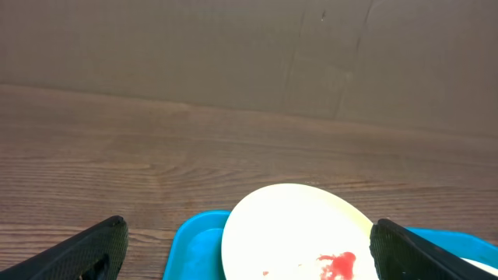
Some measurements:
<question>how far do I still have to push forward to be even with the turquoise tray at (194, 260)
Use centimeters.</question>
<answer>The turquoise tray at (194, 260): 10.6 centimeters.</answer>
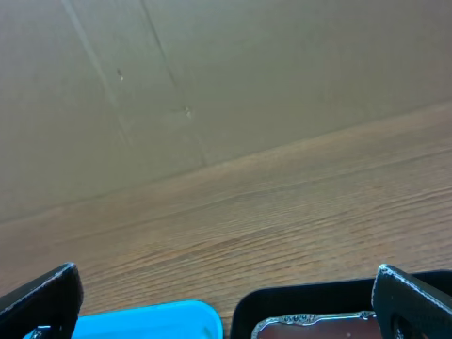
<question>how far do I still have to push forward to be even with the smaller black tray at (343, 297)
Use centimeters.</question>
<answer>The smaller black tray at (343, 297): 11.4 centimeters.</answer>
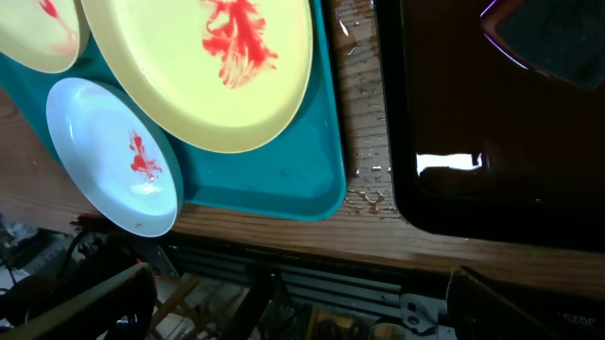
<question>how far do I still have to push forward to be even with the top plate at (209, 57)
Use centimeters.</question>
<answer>The top plate at (209, 57): 17.1 centimeters.</answer>
